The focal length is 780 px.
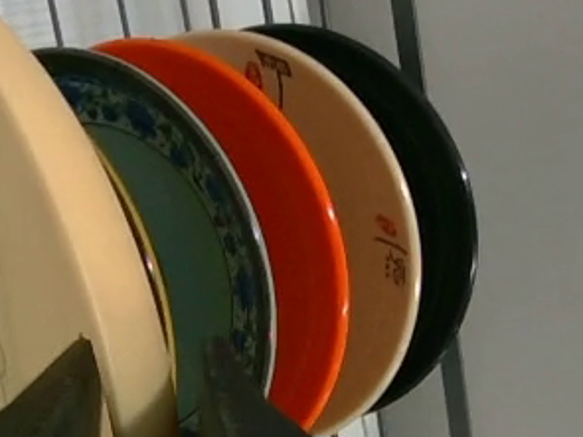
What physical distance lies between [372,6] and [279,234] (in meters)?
0.237

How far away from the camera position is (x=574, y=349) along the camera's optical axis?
1.282 ft

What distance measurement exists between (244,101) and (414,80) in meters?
0.088

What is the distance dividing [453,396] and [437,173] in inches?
3.88

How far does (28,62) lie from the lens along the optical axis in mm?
126

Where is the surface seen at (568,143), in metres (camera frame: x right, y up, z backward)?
(0.121, 0.033, -0.369)

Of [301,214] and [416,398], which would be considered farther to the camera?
[416,398]

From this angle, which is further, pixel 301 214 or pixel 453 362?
pixel 453 362

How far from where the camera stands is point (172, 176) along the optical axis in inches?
9.00

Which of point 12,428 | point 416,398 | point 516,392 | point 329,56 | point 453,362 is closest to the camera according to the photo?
point 12,428

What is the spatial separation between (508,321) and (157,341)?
1.057ft

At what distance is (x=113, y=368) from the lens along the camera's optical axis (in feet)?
0.370

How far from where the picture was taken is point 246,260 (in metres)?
0.213

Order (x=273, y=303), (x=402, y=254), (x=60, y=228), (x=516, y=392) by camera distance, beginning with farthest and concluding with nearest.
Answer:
(x=516, y=392) → (x=402, y=254) → (x=273, y=303) → (x=60, y=228)

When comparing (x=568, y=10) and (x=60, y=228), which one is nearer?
(x=60, y=228)

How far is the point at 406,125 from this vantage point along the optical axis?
26.3cm

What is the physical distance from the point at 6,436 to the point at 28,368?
0.070m

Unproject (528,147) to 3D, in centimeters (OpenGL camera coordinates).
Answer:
(10.8, 3.3, -38.3)

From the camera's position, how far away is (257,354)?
0.705 ft

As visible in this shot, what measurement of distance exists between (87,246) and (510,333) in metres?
0.336

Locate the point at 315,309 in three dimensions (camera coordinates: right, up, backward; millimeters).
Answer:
(6, -26, -225)

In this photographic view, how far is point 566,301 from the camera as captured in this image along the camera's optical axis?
15.29 inches

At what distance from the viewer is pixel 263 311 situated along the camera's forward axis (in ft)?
0.691
